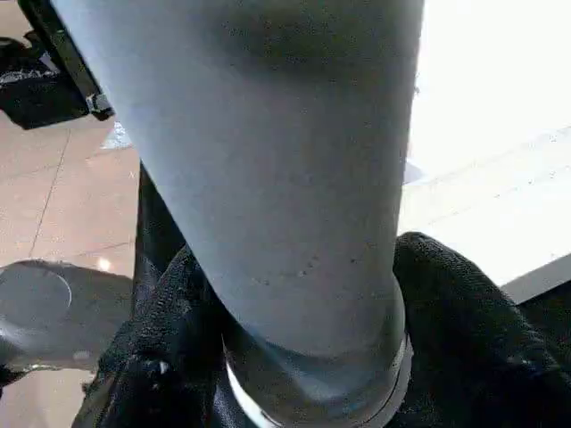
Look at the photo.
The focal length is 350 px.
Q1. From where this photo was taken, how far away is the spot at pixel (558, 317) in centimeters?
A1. 17 cm

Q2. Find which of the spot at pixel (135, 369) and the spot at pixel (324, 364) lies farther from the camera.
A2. the spot at pixel (324, 364)

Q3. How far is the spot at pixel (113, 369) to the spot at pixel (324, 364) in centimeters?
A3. 4 cm

